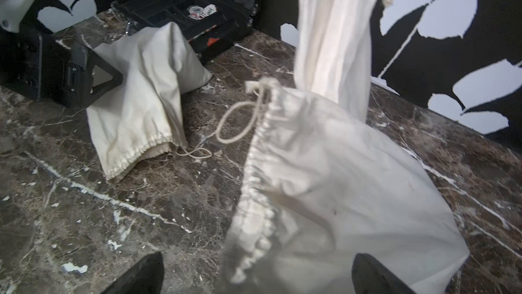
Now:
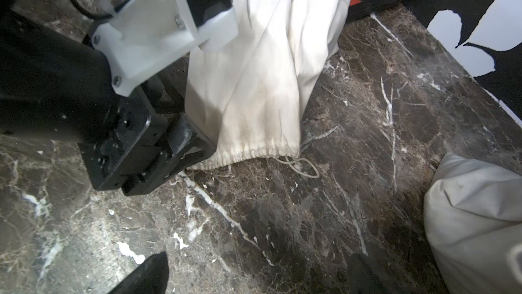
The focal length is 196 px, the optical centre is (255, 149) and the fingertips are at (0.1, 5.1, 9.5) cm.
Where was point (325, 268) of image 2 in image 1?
[231, 218]
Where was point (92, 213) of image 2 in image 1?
[37, 252]
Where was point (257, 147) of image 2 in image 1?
[143, 145]
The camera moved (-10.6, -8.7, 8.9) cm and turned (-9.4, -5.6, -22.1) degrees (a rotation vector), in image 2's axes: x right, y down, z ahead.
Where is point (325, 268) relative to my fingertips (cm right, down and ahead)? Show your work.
Same point in image 1: (231, 218)
Lens distortion: small
With the camera's turn undone = (231, 218) rotated by (9.4, 5.6, 22.1) degrees = (233, 174)
Disparity in y = 174 - 268 = -94 px
Pixels from centre = 174 - 149 = 25 px
Depth = (focal length * move down - pixels from centre * move ahead) / disparity = (196 * (-8.7) - 25 * 8.9) / (-94) = (-1705.2 - 222.5) / (-94) = -1927.7 / (-94) = 20.5 cm
Right of the camera ~ 7.3 cm
Down from the camera ~ 11.6 cm
From the fingertips = (right, down, depth) - fingertips = (7.3, 11.6, 20.5) - (0.1, 5.1, 9.5) = (7.2, 6.5, 11.0) cm
Between the fingers? no
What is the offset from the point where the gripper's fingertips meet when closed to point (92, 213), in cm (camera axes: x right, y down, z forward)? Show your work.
Same point in image 1: (37, 252)
Lens distortion: small
With the camera's turn undone = (37, 252) rotated by (9.4, 5.6, 22.1) degrees = (68, 134)
Disparity in y = 134 - 213 = -79 px
Pixels from centre = 134 - 149 = -15 px
Depth = (focal length * move down - pixels from centre * move ahead) / disparity = (196 * (-8.7) - (-15) * 8.9) / (-79) = (-1705.2 - (-133.5)) / (-79) = -1571.7 / (-79) = 19.9 cm
Right of the camera ~ -16.6 cm
Down from the camera ~ 6.0 cm
From the fingertips = (right, down, depth) - fingertips = (-16.6, 6.0, 19.9) - (0.1, 5.1, 9.5) = (-16.7, 0.9, 10.4) cm
Between the fingers? no
